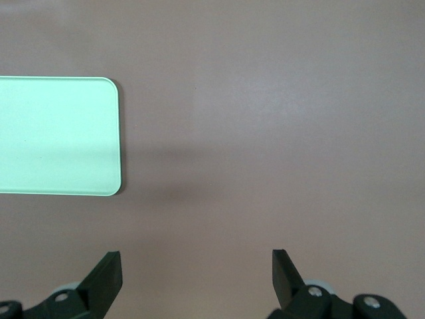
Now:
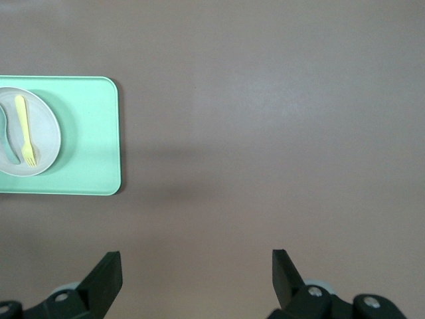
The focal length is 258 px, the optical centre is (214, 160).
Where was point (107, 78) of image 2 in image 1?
[107, 79]
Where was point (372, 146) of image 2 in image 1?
[372, 147]
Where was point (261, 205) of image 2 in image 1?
[262, 205]
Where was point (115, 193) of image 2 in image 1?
[115, 193]
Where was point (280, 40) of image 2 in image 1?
[280, 41]
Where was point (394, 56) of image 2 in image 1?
[393, 57]
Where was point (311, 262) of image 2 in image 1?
[311, 262]
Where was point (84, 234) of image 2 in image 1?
[84, 235]
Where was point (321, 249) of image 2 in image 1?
[320, 249]
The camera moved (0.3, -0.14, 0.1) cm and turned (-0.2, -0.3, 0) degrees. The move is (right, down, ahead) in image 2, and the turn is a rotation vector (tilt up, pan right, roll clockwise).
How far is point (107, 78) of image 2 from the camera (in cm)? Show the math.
Match in image 1: (107, 79)
Lens distortion: small
With the camera's turn undone = (107, 79) rotated by (0.2, 0.3, 0) degrees = (108, 78)
Parallax in x = 108 − 107 = 1 px, too small to triangulate
Depth by eye ≈ 55.1 cm
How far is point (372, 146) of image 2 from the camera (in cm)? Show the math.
Match in image 1: (372, 147)
Lens distortion: small
With the camera's turn undone = (372, 147) rotated by (0.2, 0.3, 0) degrees = (374, 146)
Parallax in x = 374 − 372 = 2 px, too small to triangulate
Depth by eye ≈ 56.1 cm
